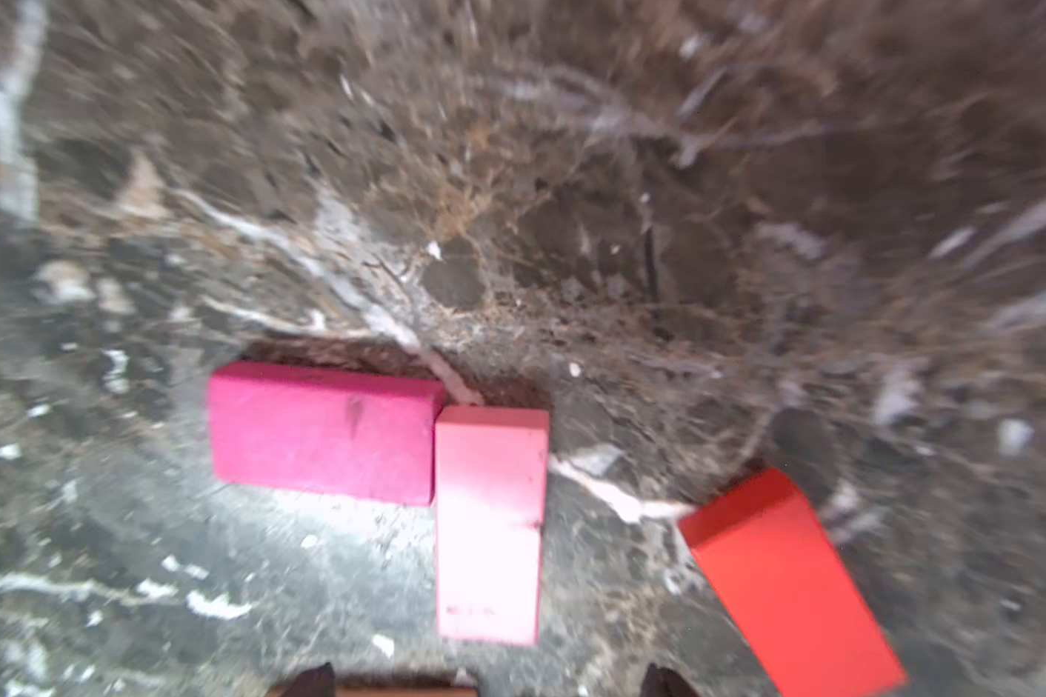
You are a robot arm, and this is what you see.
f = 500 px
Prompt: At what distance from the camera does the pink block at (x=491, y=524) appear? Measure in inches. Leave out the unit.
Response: 5

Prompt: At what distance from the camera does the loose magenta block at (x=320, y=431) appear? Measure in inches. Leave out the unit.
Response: 5

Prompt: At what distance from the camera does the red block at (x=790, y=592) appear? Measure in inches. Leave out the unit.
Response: 5

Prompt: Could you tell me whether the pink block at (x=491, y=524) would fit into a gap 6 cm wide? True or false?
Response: true

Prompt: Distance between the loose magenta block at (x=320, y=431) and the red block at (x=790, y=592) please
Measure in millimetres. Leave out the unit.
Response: 127

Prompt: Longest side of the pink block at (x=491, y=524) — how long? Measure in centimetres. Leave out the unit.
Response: 6

